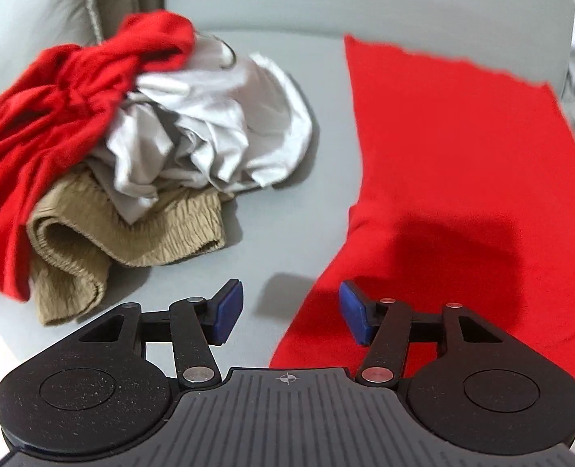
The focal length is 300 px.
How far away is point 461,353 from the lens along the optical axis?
63 millimetres

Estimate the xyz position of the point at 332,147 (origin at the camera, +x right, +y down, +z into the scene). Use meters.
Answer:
(0.044, -0.084, 0.286)

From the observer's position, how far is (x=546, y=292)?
169 mm

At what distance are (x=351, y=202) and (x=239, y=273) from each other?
0.108 m

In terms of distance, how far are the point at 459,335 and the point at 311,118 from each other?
287mm

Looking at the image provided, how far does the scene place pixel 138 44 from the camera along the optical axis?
0.194 meters

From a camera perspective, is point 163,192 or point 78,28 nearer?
point 163,192

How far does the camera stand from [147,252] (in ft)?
0.637

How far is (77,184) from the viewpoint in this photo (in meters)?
0.163

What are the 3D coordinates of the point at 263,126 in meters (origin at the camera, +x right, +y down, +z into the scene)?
(-0.023, -0.101, 0.273)

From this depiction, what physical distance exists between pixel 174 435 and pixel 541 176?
0.398m

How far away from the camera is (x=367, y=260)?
17.9 cm

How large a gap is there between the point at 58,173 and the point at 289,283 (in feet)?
0.569

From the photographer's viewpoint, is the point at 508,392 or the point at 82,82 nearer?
the point at 508,392

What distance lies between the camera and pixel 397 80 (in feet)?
1.131

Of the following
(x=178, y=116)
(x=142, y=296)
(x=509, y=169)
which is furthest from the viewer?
(x=509, y=169)

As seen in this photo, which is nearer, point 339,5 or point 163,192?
point 163,192

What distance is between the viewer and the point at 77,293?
163mm

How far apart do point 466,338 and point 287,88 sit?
31.3 cm

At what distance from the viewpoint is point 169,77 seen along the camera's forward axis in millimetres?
203

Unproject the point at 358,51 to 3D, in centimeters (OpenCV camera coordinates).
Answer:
(10.4, -26.8, 38.2)

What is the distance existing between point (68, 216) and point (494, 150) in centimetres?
39.8

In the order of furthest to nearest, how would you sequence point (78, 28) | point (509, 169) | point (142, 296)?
point (78, 28)
point (509, 169)
point (142, 296)
